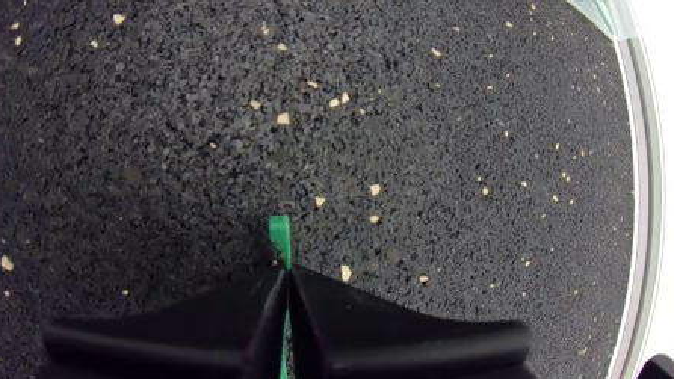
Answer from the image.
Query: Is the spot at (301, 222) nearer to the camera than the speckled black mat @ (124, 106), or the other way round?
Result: speckled black mat @ (124, 106)
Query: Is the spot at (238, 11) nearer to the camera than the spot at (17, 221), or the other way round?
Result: spot at (17, 221)
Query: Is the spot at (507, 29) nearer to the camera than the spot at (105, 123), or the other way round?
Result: spot at (105, 123)
